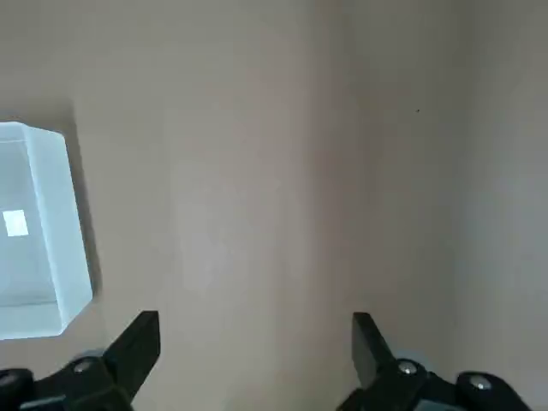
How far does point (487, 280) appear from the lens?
600 mm

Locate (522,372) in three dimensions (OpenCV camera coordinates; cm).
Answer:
(47.2, 30.9, 63.0)

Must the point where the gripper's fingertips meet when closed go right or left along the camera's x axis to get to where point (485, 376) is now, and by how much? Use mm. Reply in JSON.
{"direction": "right", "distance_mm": 66}

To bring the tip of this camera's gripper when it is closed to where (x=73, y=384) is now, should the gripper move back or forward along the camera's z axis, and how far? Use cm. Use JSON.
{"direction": "back", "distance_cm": 6.7}

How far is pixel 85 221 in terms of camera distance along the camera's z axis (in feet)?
1.92

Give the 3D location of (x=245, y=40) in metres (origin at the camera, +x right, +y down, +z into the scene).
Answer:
(-0.049, -0.276, 0.538)

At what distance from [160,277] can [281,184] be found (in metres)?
0.28

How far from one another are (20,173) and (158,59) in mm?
314

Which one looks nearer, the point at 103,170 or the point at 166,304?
the point at 103,170

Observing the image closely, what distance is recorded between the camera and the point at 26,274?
0.60 meters

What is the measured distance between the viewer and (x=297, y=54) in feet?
1.77

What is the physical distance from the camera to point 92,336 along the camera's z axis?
620mm

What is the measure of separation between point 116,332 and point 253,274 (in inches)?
11.20

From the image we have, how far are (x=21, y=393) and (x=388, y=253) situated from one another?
0.57m

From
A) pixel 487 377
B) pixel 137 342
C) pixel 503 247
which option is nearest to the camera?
pixel 487 377

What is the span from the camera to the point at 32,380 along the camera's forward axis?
0.10 metres

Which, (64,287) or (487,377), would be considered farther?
(64,287)

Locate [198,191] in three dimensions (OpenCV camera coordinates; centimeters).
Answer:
(-13.4, -3.3, 57.6)

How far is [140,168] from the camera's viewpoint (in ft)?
1.87

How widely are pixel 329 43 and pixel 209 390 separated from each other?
665 mm

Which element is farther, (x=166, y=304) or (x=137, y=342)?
(x=166, y=304)

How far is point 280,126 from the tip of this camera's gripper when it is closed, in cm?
44.7

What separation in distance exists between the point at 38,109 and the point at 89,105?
86 mm

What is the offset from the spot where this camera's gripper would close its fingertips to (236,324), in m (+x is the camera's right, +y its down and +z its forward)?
(-0.064, 0.161, 0.460)

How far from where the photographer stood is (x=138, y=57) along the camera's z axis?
1.776 feet

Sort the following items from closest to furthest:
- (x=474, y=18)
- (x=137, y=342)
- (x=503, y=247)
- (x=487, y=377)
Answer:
(x=487, y=377) < (x=137, y=342) < (x=474, y=18) < (x=503, y=247)

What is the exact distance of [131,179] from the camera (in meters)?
0.57
